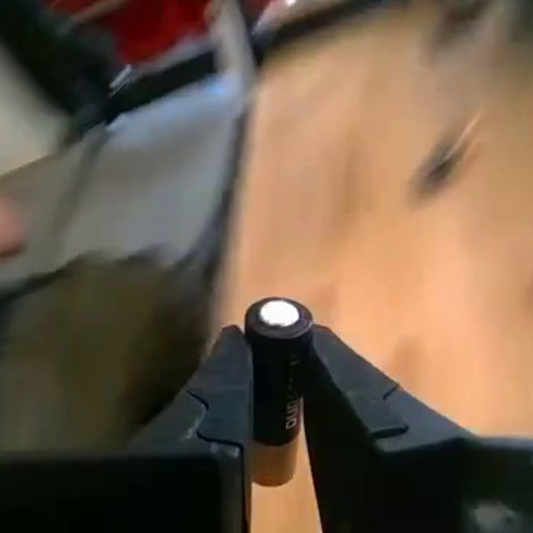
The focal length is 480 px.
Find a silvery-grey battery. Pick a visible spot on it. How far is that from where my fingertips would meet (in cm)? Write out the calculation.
Where the fingertips would meet: at (278, 350), depth ~ 10.9 cm
Silvery-grey battery: at (279, 320), depth ~ 9.6 cm
Ahead = object depth - fingertip depth = 9.6 - 10.9 = -1.3 cm
Right of the fingertips ~ -0.1 cm
Down from the fingertips ~ -0.8 cm
Total distance = sqrt(ahead**2 + right**2 + down**2) = sqrt((-1.3)**2 + (-0.1)**2 + (-0.8)**2) = 1.5 cm
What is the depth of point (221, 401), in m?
0.070
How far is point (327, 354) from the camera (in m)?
0.089
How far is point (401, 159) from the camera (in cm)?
43.2
